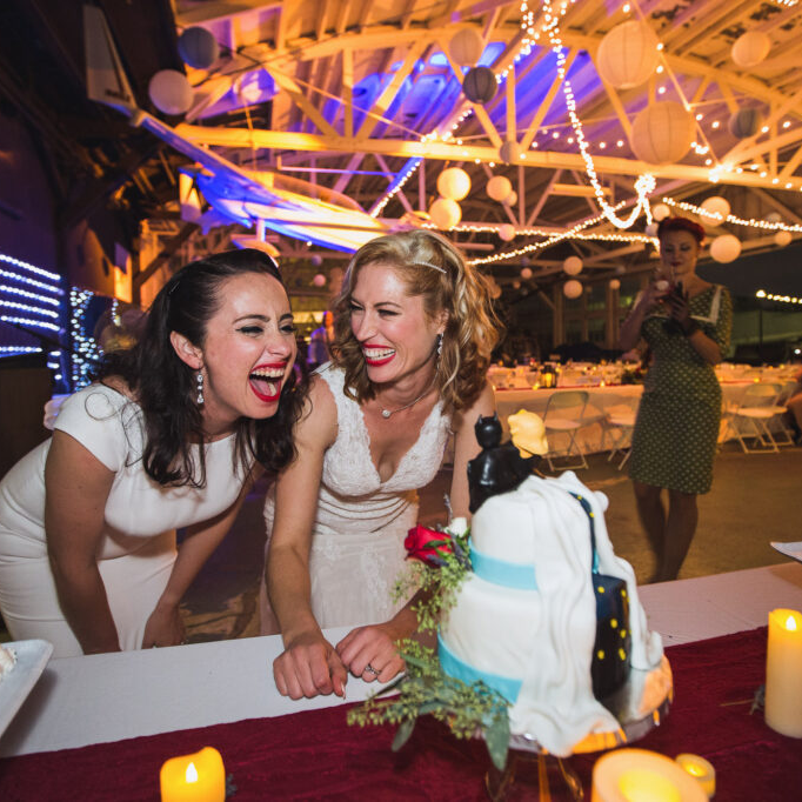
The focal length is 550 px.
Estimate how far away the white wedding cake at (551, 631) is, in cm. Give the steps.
Endpoints: (564, 473), (564, 757)
Physical size: about 35.4 cm
Size in pixels = 757 - 473 = 284 px
Depth = focal length * physical size / size in pixels = 550 * 35.4 / 284 = 68.6 cm
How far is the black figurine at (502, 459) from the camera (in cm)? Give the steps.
Endpoints: (480, 418), (480, 506)
Physical size: about 11.8 cm
Size in pixels = 506 - 418 = 88 px
Depth = focal length * physical size / size in pixels = 550 * 11.8 / 88 = 73.8 cm
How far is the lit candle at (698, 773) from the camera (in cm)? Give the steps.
Endpoints: (677, 755), (714, 795)
Physical size: about 6.9 cm
Size in pixels = sqrt((714 - 677)^2 + (795 - 755)^2) = 54 px
Depth = focal length * physical size / size in pixels = 550 * 6.9 / 54 = 70.3 cm
